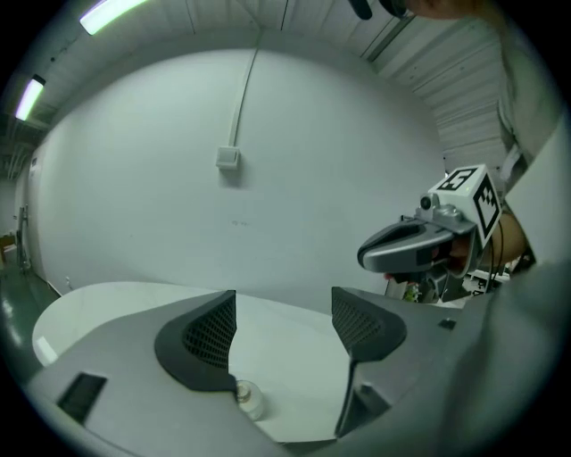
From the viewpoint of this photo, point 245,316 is 44 centimetres away.
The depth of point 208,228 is 54 centimetres.
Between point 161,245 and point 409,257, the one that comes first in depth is point 409,257.
